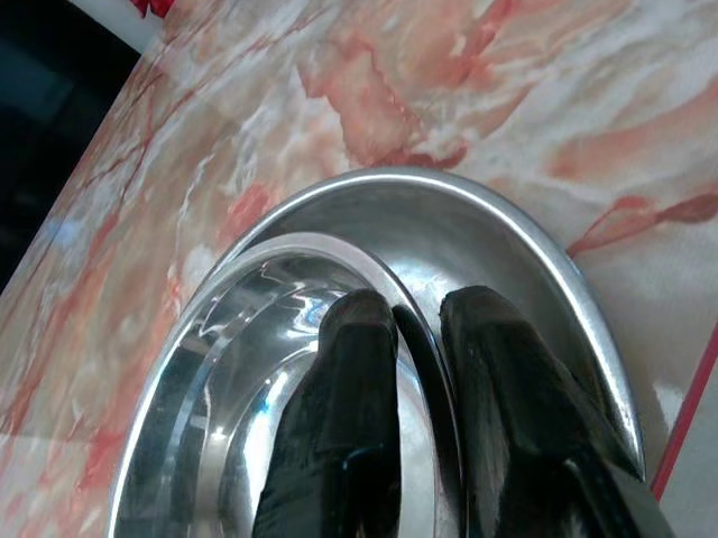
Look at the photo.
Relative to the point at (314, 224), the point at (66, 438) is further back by 6.0 inches.
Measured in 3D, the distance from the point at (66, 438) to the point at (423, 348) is 13.3 inches.
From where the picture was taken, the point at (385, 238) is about 6.8 inches away.
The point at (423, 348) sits 3.8 inches from the camera.
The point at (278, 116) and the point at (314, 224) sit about 6.2 inches from each other.
